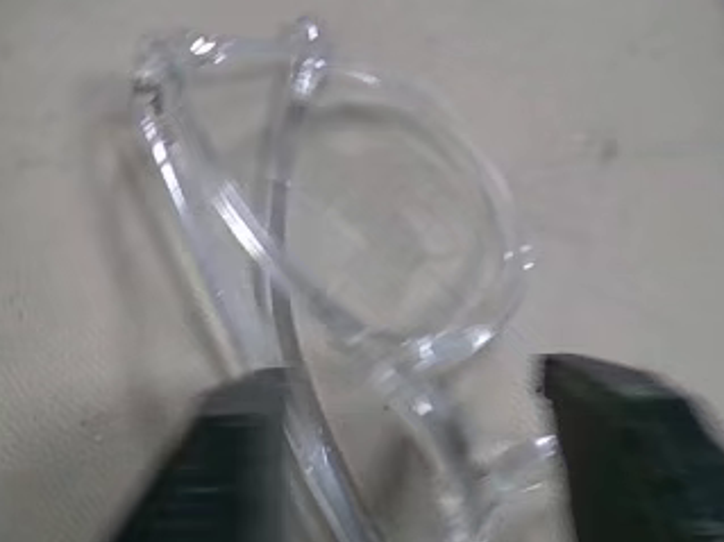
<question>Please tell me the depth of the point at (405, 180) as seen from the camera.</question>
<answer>About 12.9 cm.</answer>
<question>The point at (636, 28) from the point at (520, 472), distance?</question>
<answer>About 7.3 cm.</answer>
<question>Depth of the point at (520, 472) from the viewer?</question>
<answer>About 11.7 cm.</answer>
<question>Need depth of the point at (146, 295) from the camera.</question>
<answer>About 11.9 cm.</answer>
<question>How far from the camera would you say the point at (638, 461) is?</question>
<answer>About 8.2 cm.</answer>
